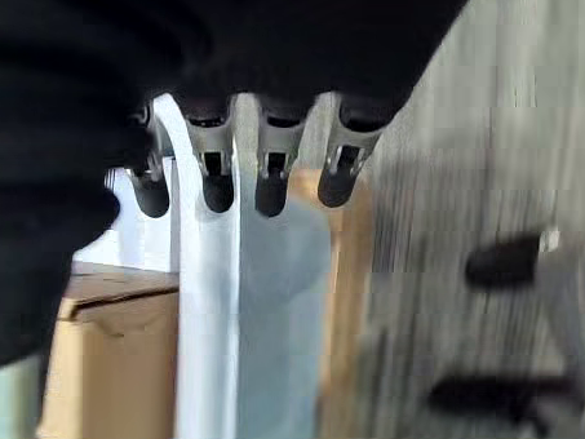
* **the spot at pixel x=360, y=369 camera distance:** 0.63 m
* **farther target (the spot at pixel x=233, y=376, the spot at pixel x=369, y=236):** the spot at pixel x=369, y=236
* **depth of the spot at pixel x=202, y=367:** 0.17 m
